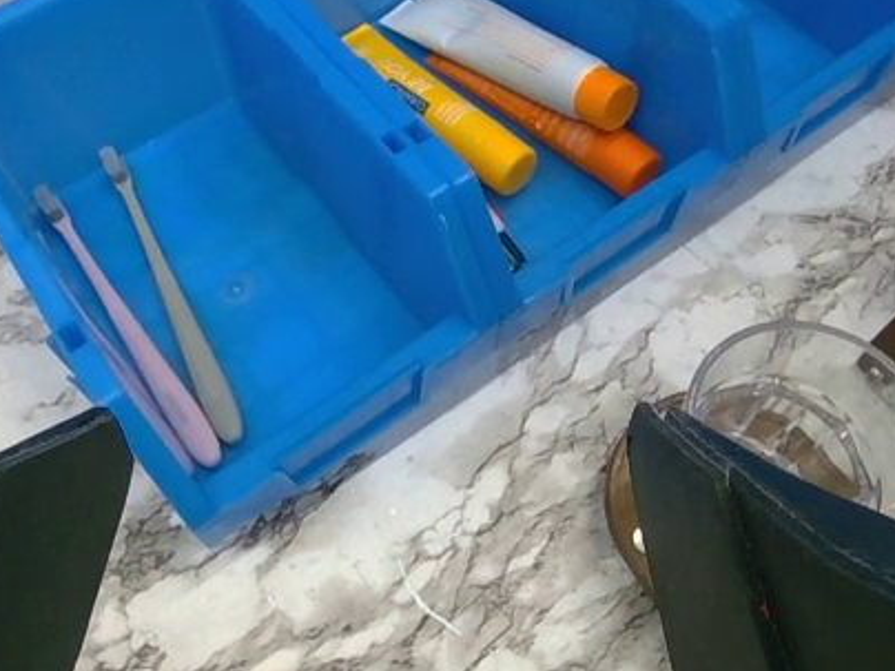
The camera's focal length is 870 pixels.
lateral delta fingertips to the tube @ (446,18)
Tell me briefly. Roughly 2.7 cm right.
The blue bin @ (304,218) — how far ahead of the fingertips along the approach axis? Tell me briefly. I'd say 25.1 cm.
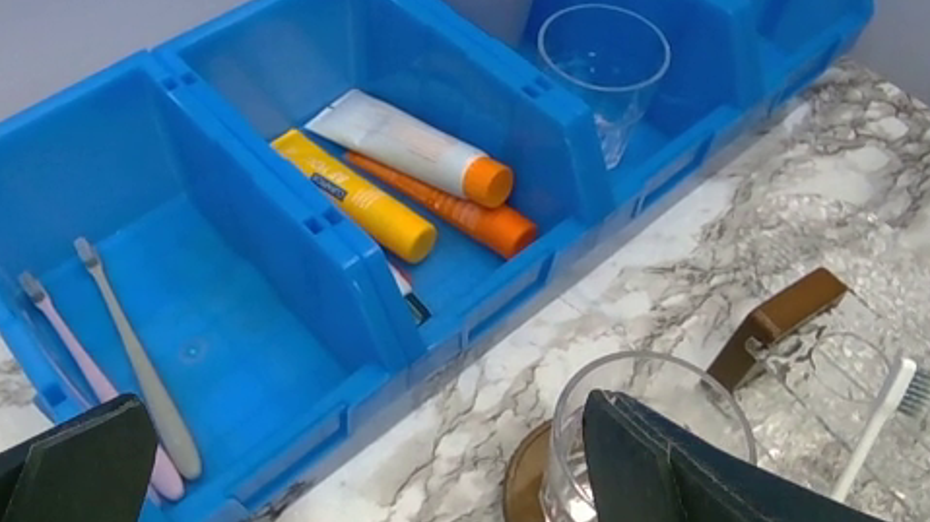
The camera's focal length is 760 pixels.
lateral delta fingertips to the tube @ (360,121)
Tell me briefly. Roughly 2.0 cm left.
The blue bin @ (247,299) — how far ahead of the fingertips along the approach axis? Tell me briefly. I'd say 23.3 cm.
